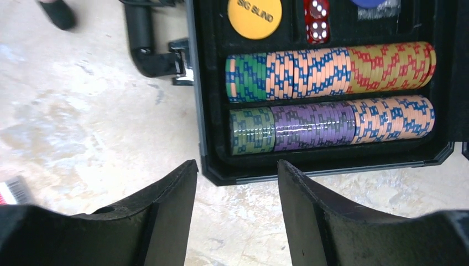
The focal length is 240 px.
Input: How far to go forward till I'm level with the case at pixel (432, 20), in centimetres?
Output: Close to 12.1 centimetres.
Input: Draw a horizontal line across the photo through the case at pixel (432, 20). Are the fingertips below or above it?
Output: The fingertips appear below the case at pixel (432, 20) in the photo.
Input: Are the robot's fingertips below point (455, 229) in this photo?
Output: No.
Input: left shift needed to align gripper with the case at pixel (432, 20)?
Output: No.
